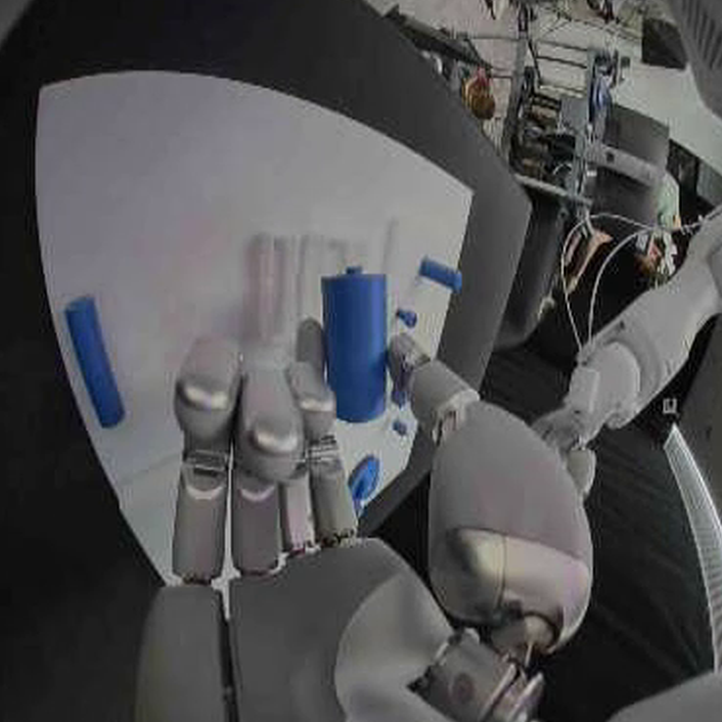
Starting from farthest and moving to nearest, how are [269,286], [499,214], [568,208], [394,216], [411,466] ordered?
[568,208] > [411,466] > [499,214] > [394,216] > [269,286]

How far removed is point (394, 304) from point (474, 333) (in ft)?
1.066

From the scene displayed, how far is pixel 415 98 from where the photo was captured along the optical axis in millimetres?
182

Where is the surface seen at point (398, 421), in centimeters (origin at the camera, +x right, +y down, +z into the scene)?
(4.7, 6.1, 32.5)

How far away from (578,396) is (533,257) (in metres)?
1.161

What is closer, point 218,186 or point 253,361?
point 218,186

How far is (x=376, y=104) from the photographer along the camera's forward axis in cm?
16.1

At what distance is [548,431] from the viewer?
0.324 meters

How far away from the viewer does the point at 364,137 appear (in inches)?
6.36

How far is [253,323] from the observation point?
15.4 centimetres

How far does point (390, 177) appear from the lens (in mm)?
191

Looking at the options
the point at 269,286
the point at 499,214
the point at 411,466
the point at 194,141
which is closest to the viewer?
the point at 194,141

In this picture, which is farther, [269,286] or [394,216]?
[394,216]

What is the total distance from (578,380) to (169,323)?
44.0cm

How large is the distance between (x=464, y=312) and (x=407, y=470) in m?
0.267

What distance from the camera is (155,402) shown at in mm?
119

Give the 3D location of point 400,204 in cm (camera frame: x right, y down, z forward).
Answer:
(3.3, -10.7, 20.9)

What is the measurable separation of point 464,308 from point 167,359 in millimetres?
406

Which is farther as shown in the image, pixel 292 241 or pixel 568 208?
pixel 568 208

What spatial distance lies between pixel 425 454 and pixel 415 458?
0.054 meters

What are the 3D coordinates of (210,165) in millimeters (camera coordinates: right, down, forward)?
(-73, -78, 104)

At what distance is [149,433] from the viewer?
0.120 metres

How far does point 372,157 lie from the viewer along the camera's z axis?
0.172 meters
